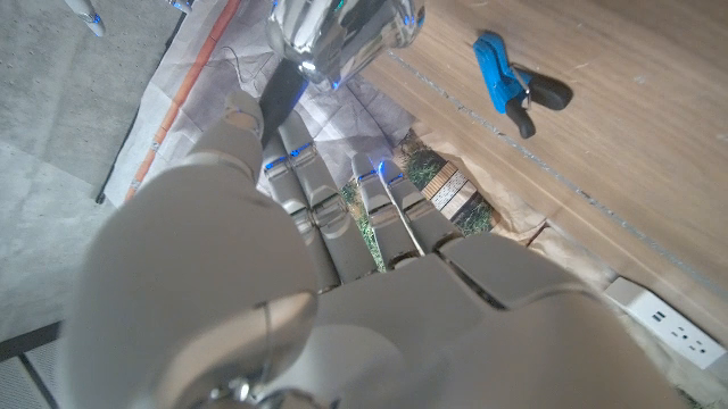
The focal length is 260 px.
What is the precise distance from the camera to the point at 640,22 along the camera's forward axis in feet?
0.346

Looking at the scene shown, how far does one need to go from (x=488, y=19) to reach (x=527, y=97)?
57mm

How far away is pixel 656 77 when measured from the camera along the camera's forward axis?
120 mm

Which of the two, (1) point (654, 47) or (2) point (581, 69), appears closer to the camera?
(1) point (654, 47)

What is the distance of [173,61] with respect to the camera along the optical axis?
0.786 metres

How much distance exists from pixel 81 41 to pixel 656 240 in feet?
3.931

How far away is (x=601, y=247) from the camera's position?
43.1cm

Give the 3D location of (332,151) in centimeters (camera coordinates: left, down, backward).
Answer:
(6.7, -14.2, -67.0)

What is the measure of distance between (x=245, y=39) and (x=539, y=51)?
31.16 inches

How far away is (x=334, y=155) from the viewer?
66.4cm

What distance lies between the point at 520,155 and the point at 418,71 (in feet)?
0.546

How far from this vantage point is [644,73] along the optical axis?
123mm

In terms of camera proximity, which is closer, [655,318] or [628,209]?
[628,209]

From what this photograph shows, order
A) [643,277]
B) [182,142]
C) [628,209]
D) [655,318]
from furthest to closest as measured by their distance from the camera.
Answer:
[182,142], [655,318], [643,277], [628,209]

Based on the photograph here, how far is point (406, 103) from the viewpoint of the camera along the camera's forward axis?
53.9cm

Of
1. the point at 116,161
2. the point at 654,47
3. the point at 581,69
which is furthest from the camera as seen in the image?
the point at 116,161

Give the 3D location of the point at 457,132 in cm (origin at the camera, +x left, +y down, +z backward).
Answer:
(-17.5, -12.7, -44.9)

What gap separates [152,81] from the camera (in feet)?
2.668

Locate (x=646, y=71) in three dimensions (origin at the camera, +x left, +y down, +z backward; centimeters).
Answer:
(-13.6, -6.1, -12.1)

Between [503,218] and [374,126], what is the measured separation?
35.4cm

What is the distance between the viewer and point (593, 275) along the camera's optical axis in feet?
1.686

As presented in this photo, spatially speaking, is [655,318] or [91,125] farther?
[91,125]

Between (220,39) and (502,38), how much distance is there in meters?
0.834
